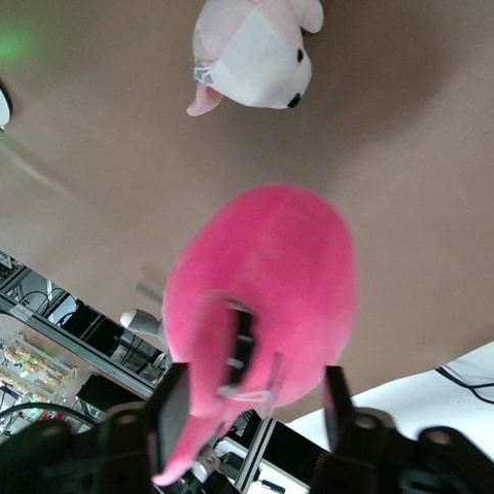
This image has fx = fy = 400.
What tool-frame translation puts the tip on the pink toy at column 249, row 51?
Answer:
left by 0.01m; up by 0.21m; forward by 0.17m
